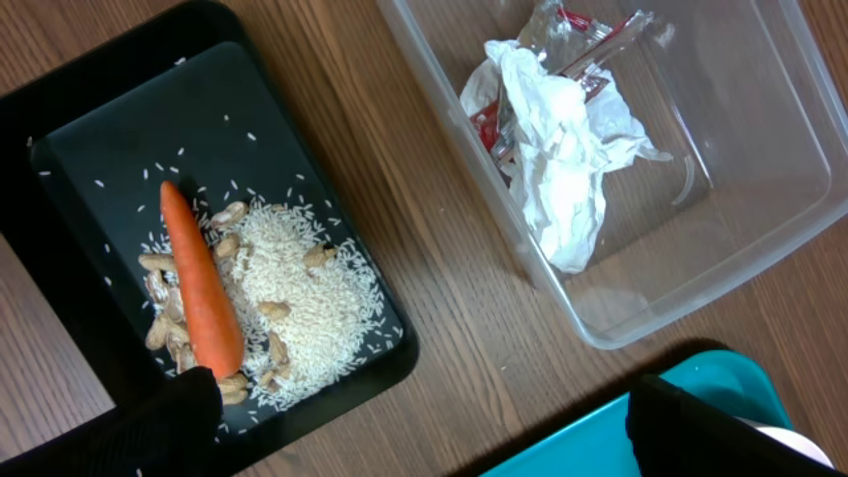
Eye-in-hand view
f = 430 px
If I want the fingers aimed exactly at the black tray seen at <130, 105>, how do I shift them without going forward?
Options: left: 7.9 inches, up: 1.1 inches | right: 7.9 inches, up: 1.1 inches | right: 7.9 inches, down: 1.1 inches | left: 7.9 inches, down: 1.1 inches
left: 7.9 inches, up: 1.1 inches

which direction should the robot hand go, and how much, to face the teal tray seen at <587, 449> straight on
Options: left: 5.0 inches, up: 8.6 inches | left: 5.0 inches, down: 8.6 inches | right: 5.0 inches, down: 8.6 inches | right: 5.0 inches, up: 8.6 inches
right: 5.0 inches, down: 8.6 inches

13 inches forward along the gripper axis — would that still leave it short of the black tray seen at <130, 105>?
Options: Yes | No
No

After a 15 inches push forward along its pointing axis, is the end effector still shy of the teal tray seen at <587, 449>?
Options: Yes | No
No

